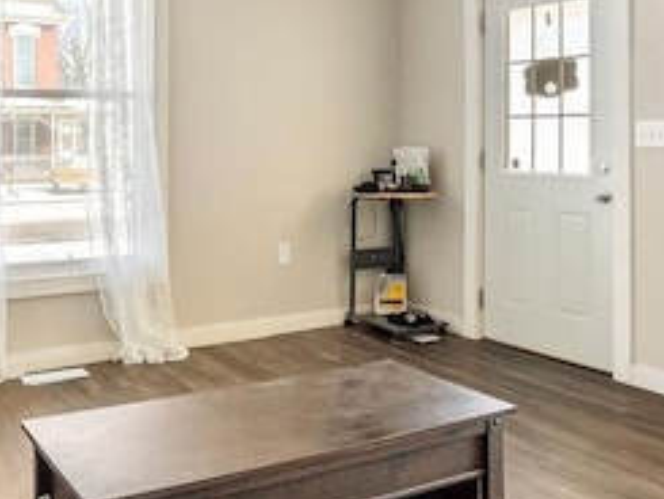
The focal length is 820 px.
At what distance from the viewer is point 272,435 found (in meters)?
1.92

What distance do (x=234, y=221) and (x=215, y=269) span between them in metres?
0.30

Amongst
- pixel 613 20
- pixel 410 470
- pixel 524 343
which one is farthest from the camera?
pixel 524 343

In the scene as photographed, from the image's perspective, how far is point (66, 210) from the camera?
13.5 feet

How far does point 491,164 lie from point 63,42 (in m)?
2.48

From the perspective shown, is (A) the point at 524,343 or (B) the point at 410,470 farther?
(A) the point at 524,343

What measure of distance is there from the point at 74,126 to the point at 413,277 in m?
2.41

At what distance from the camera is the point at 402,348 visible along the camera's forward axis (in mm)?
4695

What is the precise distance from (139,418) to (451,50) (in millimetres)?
3520

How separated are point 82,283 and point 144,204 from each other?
1.69 feet

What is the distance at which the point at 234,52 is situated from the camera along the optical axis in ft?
15.0

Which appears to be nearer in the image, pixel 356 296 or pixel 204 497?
pixel 204 497

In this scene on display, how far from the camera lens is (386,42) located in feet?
17.1

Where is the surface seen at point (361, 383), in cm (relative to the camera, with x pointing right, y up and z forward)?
(7, -36, 231)

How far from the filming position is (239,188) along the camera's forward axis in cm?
469

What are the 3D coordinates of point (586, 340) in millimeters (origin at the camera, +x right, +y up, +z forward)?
(1249, -434, 4367)

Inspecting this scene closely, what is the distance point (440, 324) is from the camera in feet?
16.6

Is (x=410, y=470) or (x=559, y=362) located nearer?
(x=410, y=470)

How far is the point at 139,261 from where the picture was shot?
425 centimetres

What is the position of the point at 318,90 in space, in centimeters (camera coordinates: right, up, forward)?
(-9, 97, 496)

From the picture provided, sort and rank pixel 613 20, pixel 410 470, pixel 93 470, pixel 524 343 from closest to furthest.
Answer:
pixel 93 470 < pixel 410 470 < pixel 613 20 < pixel 524 343

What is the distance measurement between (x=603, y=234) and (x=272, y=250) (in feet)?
5.90

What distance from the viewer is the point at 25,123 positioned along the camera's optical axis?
392 centimetres
